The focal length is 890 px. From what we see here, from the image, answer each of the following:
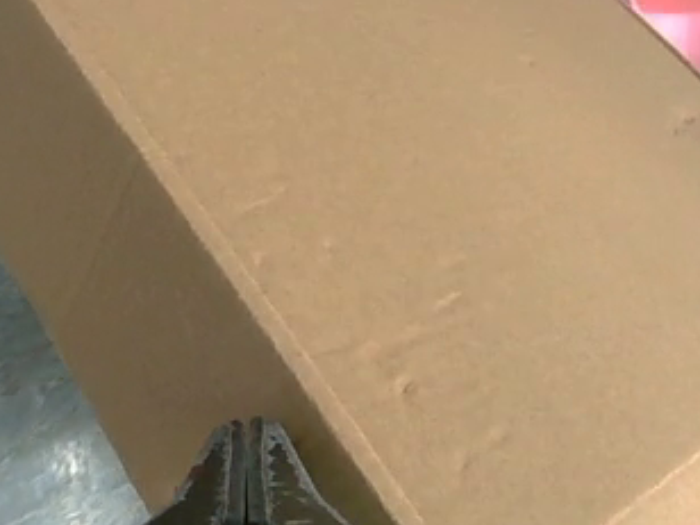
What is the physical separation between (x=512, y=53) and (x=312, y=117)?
0.101 meters

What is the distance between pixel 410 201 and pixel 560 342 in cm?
4.3

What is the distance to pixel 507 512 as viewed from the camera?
14.7cm

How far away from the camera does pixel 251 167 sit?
17.4 centimetres

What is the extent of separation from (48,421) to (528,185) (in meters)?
0.153

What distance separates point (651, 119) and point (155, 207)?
0.191 metres

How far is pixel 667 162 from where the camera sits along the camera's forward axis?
0.279m

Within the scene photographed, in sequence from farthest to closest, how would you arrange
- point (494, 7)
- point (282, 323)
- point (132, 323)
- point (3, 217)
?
point (494, 7)
point (3, 217)
point (132, 323)
point (282, 323)

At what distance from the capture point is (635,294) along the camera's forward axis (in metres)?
0.216

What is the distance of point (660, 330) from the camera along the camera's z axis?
212 mm

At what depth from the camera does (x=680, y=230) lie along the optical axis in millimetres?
252

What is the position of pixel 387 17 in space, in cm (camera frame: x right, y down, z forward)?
(0.9, -6.6, 24.8)

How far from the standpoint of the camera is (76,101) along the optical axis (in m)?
0.171

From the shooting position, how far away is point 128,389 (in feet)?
0.583

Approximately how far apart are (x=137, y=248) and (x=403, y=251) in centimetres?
5.2

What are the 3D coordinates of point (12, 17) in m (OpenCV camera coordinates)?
(-0.069, -0.050, 0.180)

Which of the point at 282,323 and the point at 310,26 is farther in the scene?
the point at 310,26

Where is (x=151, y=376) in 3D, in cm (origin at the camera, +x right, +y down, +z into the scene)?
(-3.9, 2.2, 17.2)

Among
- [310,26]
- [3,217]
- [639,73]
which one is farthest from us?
[639,73]

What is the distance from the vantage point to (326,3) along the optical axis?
236 mm

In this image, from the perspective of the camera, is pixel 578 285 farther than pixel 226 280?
Yes

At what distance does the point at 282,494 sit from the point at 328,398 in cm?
4.0

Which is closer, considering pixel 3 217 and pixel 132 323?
pixel 132 323
